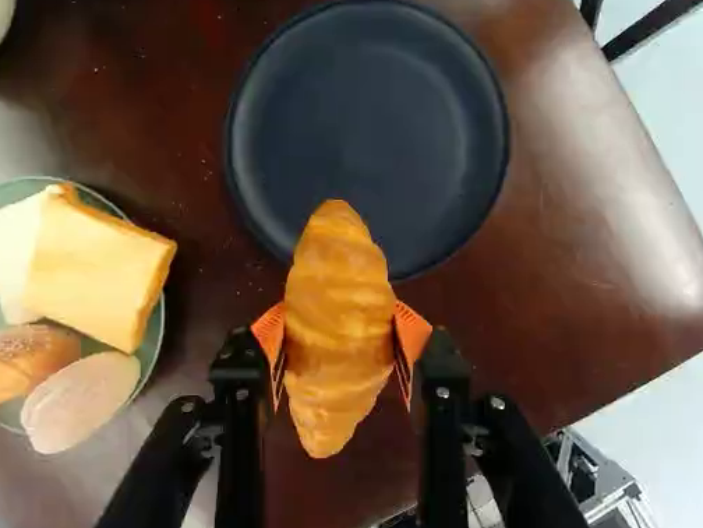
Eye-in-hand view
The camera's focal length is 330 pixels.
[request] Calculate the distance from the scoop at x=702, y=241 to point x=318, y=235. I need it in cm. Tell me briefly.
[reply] I don't see the scoop anywhere in the frame.
[request] Find a croissant. Give the pixel, then the depth in cm.
[reply] x=339, y=317, 16.1 cm
